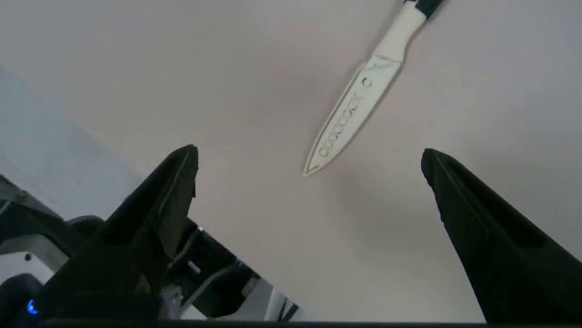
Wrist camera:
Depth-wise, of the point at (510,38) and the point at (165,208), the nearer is the point at (165,208).
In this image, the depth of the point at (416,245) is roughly 9.5 in.
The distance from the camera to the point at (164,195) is 3.6 in.
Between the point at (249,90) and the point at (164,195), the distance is 7.4 in.
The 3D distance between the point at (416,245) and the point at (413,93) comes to 4.9 in.
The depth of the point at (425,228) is 9.4 in.
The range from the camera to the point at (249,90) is 10.4 in.
